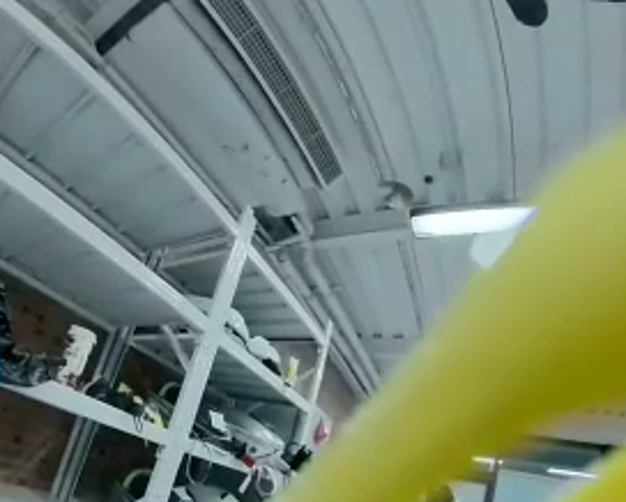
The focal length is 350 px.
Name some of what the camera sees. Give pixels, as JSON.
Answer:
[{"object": "brush", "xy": [541, 480]}]

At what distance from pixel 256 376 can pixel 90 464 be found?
3.036 feet

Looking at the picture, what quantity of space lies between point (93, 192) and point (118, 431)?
1.183 metres

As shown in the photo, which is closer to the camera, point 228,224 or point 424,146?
point 228,224

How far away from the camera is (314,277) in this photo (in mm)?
2764

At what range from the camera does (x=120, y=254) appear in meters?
0.876

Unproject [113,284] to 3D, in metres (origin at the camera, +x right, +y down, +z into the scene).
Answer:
(-0.646, 0.080, 1.035)

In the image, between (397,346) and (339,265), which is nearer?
(339,265)

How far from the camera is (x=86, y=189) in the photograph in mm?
1328

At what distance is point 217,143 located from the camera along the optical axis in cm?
198.2

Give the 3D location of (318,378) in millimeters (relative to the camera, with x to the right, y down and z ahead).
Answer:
(62, 738, 2020)

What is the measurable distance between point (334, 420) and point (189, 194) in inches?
145.61

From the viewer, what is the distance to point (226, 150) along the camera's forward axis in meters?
2.023

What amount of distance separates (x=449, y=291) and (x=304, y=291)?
135.2 centimetres

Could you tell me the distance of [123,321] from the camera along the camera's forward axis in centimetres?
132.5

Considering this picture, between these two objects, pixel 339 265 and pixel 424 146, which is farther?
pixel 339 265

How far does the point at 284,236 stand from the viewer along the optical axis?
2625 mm

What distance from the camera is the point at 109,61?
1.568 meters
